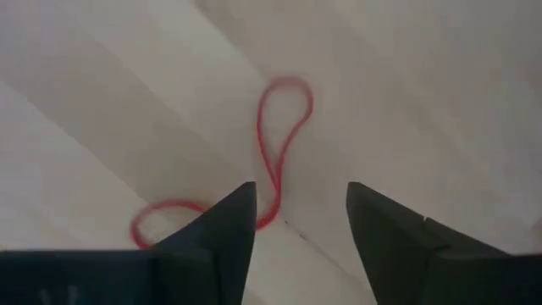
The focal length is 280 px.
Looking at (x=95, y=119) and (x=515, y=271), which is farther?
(x=95, y=119)

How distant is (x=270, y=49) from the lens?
14.0cm

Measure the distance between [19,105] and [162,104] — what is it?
0.07m

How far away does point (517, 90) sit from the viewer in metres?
0.15

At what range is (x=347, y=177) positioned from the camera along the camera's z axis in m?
0.15

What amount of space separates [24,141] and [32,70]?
1.45 inches

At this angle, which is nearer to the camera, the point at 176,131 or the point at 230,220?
the point at 230,220

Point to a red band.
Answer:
(279,145)

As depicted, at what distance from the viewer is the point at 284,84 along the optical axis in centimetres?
14.3

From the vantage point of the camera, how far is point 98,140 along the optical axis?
0.14 meters

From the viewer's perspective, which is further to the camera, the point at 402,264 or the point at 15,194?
the point at 15,194

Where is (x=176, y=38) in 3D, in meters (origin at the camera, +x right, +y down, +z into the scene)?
(-0.047, -0.056, 0.137)

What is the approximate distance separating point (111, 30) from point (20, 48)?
4.6cm

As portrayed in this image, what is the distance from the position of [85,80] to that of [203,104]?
0.06m

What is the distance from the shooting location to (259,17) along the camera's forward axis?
0.14 m

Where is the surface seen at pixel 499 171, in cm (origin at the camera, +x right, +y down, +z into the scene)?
(13.2, 1.2, 15.6)

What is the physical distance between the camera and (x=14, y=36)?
0.13 meters

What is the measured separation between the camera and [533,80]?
14.8cm
